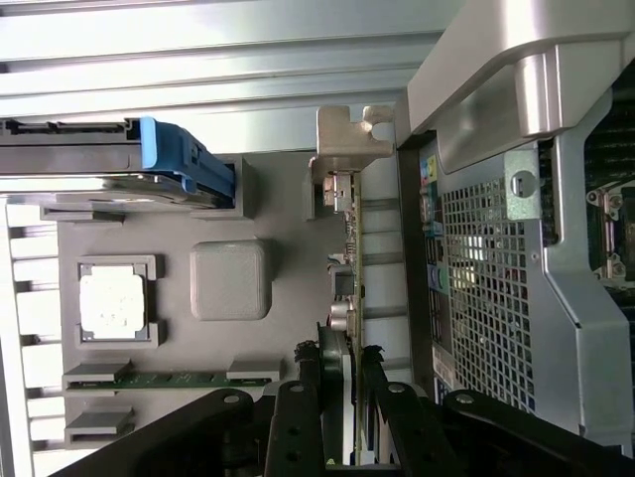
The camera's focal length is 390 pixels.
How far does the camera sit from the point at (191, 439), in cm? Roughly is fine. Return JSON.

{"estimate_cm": 8}

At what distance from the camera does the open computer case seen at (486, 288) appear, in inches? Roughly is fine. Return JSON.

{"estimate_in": 7}

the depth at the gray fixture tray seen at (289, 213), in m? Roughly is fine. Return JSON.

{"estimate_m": 0.28}

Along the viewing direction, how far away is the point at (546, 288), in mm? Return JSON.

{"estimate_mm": 135}

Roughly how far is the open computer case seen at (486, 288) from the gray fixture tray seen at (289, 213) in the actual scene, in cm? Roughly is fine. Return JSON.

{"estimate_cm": 15}

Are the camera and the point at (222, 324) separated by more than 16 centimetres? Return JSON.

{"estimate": true}

